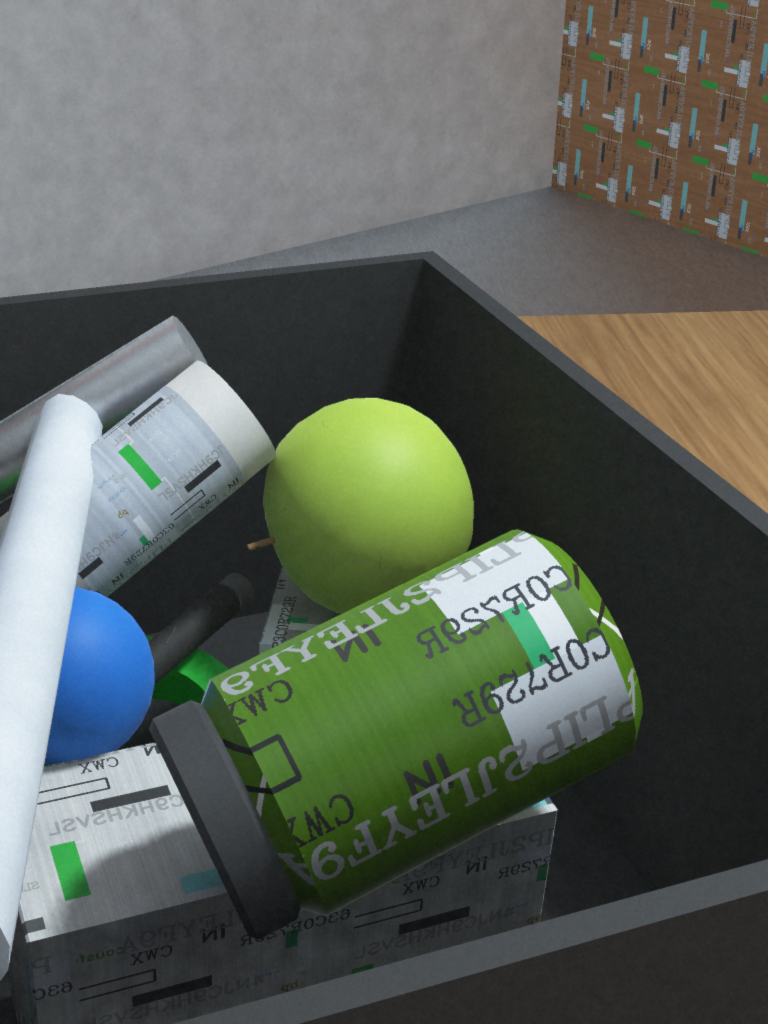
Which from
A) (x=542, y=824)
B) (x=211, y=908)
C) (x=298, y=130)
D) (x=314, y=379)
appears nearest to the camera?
(x=211, y=908)

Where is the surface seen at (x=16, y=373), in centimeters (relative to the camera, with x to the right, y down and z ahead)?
(-15.0, -5.6, 62.3)

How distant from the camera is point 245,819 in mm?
373

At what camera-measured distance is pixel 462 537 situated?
1.824ft

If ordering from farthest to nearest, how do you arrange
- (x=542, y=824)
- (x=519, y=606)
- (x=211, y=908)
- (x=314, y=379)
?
(x=314, y=379) → (x=542, y=824) → (x=211, y=908) → (x=519, y=606)

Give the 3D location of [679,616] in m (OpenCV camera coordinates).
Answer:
(0.099, 0.035, 0.512)

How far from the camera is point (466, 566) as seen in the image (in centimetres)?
40.8

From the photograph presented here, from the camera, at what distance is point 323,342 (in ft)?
2.195

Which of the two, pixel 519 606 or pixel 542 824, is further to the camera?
pixel 542 824

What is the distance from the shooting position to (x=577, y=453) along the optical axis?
0.562 metres

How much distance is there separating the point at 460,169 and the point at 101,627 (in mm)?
3336

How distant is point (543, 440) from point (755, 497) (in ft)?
0.976

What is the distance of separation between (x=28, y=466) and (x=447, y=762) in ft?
0.672

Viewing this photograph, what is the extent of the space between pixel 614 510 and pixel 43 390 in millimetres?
244

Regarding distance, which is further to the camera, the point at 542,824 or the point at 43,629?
the point at 542,824

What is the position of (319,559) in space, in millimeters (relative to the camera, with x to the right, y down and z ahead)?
(-23, 17, 544)

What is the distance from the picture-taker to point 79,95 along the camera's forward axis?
2.944 metres

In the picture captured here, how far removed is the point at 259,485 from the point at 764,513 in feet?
0.923

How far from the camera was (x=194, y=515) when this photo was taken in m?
0.546

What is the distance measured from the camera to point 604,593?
1.835 feet

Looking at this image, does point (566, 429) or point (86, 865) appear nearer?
point (86, 865)

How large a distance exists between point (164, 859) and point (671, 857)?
0.199 meters

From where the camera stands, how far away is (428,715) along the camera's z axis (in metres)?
0.381
